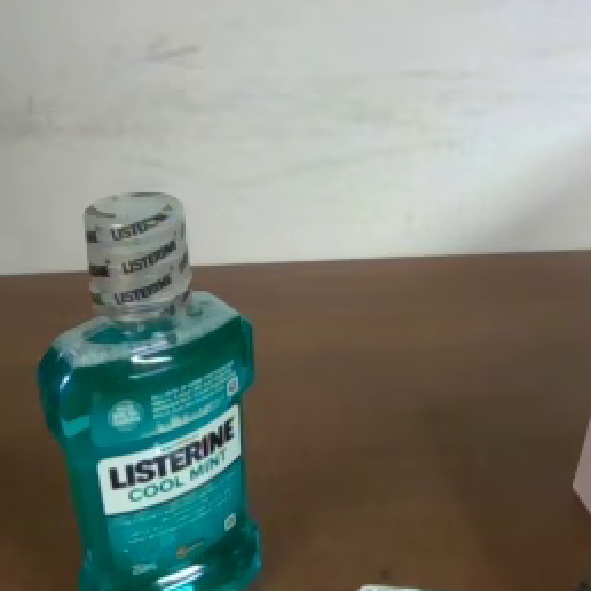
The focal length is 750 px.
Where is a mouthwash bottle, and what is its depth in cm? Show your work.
Pixel: (145, 374)
Opposite edges: (51, 432), (241, 403)
Span in the image = √((241 - 51)² + (432 - 403)²) = 192 px
Real span ≈ 6.6 cm
Depth = focal length × real span / span in the image = 750 × 6.6 / 192 = 25.8 cm
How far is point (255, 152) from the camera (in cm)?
57.8
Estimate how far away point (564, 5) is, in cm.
52.2
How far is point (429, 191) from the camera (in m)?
0.591
